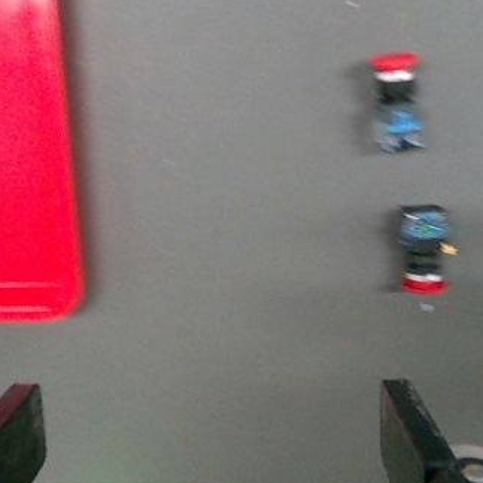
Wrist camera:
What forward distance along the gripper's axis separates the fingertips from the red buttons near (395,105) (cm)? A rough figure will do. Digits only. 33
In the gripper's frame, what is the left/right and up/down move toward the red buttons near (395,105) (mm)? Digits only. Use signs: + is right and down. 130, -114
